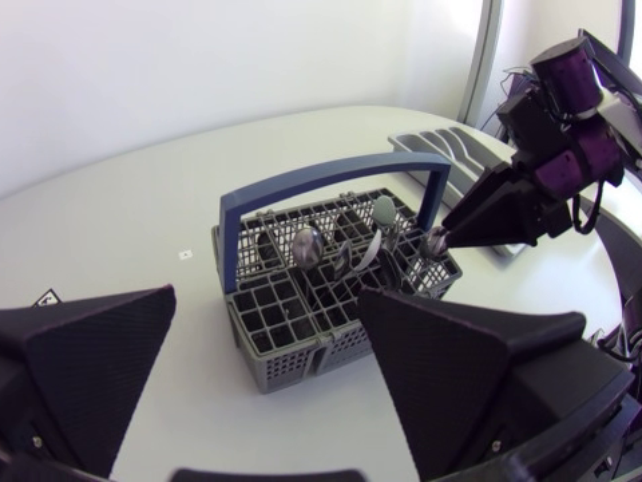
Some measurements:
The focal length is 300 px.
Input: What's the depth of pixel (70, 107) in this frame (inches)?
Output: roughly 17.1 inches
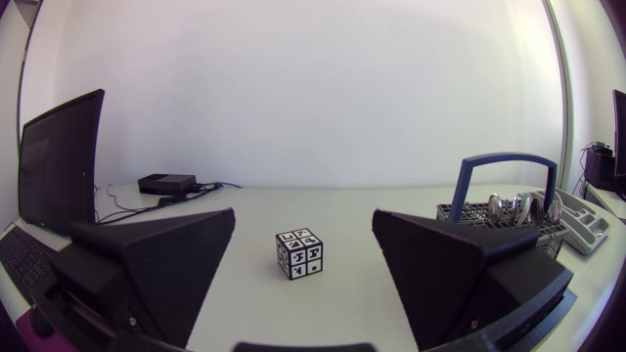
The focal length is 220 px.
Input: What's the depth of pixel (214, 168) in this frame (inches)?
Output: roughly 25.5 inches
